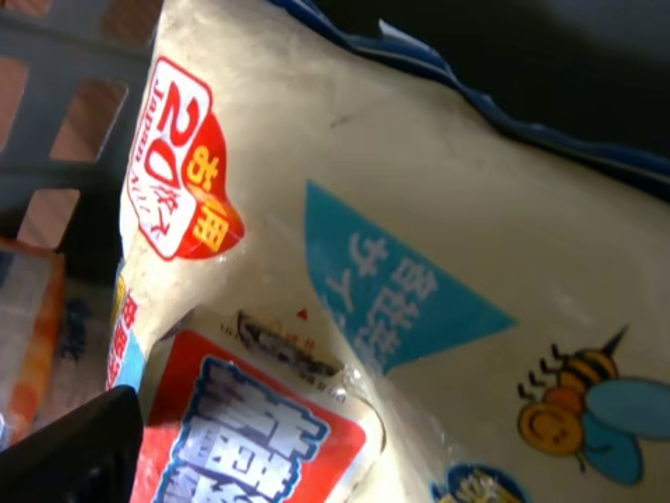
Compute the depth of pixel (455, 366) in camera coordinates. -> 7 cm.
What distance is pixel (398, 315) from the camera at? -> 7 cm.
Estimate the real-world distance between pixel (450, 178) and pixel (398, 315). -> 2 cm.
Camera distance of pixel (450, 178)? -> 6 cm.
